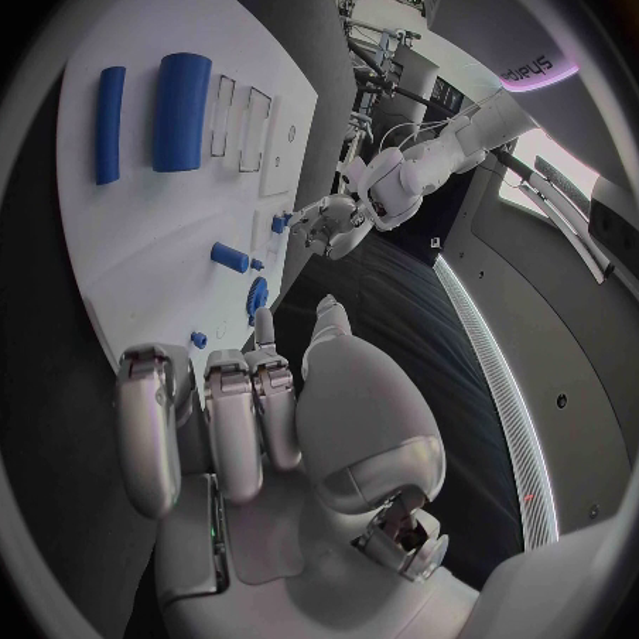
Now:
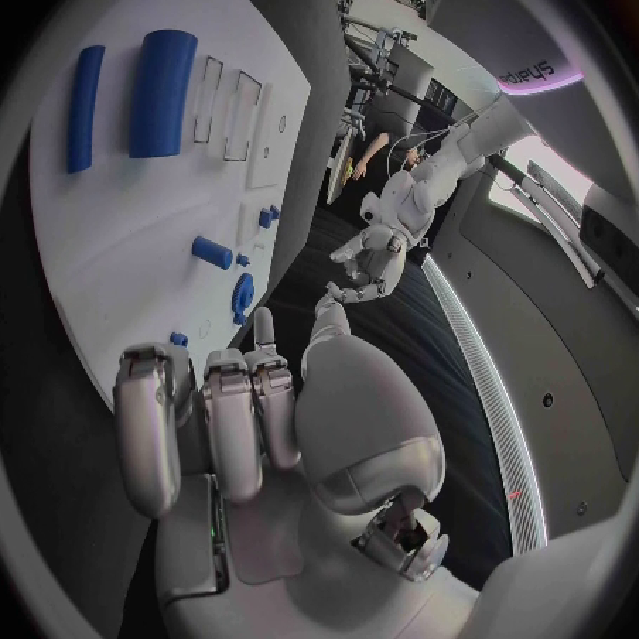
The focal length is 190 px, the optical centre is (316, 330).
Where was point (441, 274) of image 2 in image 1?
[453, 274]
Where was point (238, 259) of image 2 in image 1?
[252, 263]
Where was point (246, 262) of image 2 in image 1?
[260, 266]
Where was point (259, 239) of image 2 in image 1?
[272, 244]
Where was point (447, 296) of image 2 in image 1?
[459, 296]
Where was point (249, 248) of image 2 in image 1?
[263, 252]
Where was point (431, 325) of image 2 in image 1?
[444, 326]
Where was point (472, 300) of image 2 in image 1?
[485, 300]
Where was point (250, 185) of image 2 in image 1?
[263, 193]
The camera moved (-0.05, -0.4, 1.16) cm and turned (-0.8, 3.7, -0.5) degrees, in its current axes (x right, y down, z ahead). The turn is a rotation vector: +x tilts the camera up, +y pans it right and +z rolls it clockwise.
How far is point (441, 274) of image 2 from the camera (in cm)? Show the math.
In image 1: (453, 274)
Lens distortion: too large to triangulate
Depth by eye: about 222.4 cm
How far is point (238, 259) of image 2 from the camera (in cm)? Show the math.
In image 1: (252, 263)
Lens distortion: too large to triangulate
Depth by eye: about 25.9 cm
